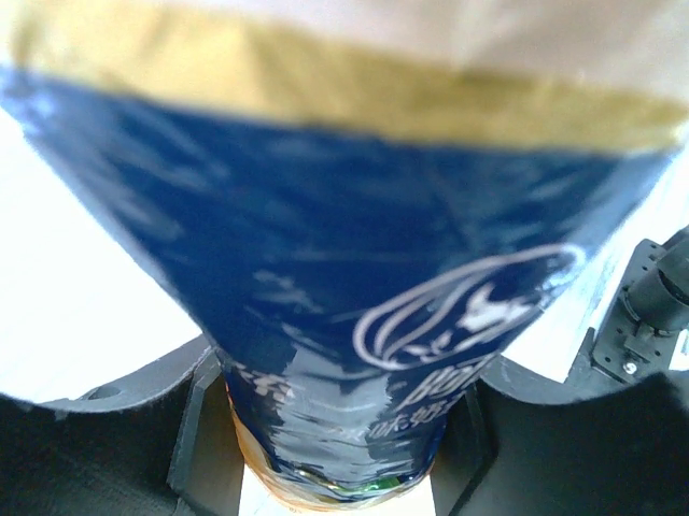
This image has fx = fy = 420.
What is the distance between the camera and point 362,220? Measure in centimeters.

I'd estimate 4.7 cm.

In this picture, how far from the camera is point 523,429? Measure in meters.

The depth is 0.061 m.

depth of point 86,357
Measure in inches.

Depth: 15.6 in.

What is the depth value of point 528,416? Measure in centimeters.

Depth: 6.0 cm.

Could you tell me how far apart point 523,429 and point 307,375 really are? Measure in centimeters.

approx 3.3 cm

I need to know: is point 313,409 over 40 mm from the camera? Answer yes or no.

yes

